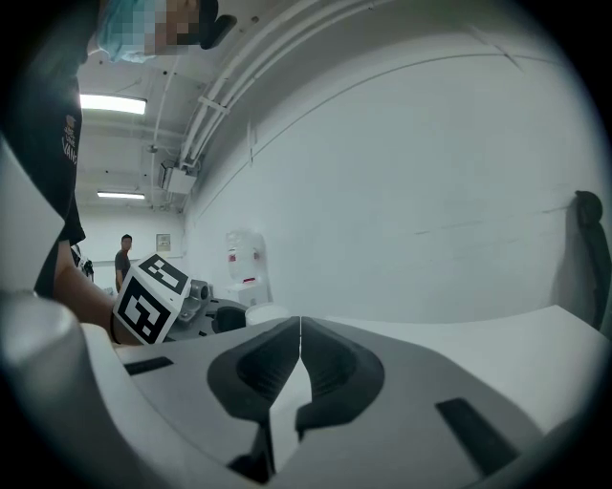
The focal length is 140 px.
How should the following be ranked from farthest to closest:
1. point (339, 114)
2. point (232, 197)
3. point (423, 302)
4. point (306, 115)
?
point (232, 197)
point (306, 115)
point (339, 114)
point (423, 302)

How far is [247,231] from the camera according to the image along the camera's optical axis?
116.1 centimetres

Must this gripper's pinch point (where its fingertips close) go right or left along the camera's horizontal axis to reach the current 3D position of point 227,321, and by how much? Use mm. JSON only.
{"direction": "left", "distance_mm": 110}

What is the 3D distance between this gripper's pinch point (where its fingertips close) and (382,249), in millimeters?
677

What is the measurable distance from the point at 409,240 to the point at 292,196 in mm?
786

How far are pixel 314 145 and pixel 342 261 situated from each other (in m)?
0.793

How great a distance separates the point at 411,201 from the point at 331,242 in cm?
46.9

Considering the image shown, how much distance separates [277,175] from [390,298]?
115.1 cm

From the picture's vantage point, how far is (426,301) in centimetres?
52.6

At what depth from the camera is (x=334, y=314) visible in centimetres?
82.4

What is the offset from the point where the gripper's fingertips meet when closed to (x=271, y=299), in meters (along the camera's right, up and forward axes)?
(-0.273, -0.400, 1.079)

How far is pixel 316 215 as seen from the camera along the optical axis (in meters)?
0.887

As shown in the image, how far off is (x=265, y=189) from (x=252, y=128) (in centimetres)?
93.4

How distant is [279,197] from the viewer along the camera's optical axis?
108.2 cm

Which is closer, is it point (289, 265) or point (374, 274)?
point (374, 274)

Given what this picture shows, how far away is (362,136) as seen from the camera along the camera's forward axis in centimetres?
67.3

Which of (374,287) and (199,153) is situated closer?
(374,287)

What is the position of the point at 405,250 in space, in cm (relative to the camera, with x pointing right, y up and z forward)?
(47.3, -1.8, 58.9)

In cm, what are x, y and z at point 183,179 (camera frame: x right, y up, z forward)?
(-232.2, 130.8, 215.9)

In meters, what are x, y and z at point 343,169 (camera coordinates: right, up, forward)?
(0.230, 0.446, 0.760)

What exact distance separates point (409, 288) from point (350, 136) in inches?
35.26

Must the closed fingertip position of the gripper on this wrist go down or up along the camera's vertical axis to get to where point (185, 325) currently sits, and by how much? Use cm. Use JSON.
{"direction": "down", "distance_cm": 3.2}

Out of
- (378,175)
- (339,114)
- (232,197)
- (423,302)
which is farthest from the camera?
(232,197)

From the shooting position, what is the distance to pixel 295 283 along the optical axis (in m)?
1.011

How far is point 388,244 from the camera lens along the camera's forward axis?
63.8 centimetres

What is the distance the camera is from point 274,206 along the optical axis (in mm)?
1119
